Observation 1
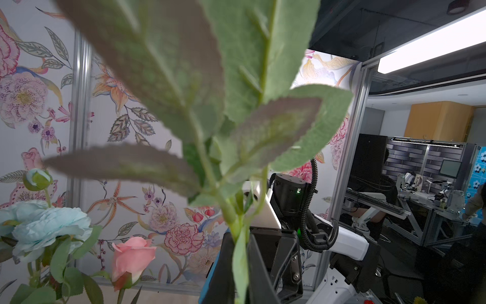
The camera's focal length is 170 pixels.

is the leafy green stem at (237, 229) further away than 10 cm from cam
Nope.

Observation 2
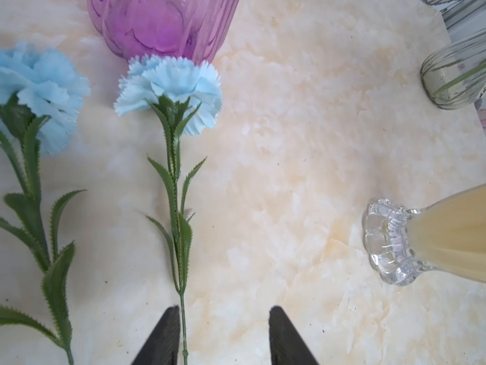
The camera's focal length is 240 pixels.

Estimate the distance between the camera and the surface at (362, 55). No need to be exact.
37 cm.

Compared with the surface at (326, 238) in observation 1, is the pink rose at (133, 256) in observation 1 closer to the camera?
Yep.

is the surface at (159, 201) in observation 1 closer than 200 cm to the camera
Yep.

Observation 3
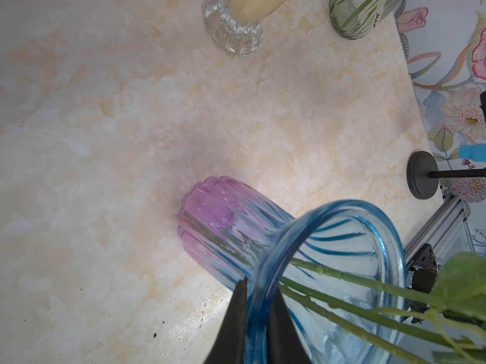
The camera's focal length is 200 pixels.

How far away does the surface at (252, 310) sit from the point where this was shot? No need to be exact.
7 cm.

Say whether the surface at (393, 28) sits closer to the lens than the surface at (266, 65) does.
Nope.

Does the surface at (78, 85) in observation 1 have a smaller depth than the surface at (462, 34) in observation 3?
Nope.

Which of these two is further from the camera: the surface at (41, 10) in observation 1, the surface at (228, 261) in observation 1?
The surface at (41, 10) in observation 1.

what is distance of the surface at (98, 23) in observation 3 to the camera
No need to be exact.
25 cm.

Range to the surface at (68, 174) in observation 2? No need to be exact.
15 cm.

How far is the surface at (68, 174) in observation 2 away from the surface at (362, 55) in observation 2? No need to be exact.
40 cm.

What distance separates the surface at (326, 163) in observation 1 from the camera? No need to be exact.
72 cm.

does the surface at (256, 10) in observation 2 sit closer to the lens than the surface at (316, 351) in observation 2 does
Nope.

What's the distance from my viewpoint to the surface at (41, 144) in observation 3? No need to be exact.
23 cm.

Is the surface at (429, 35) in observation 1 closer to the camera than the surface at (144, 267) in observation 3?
Nope.

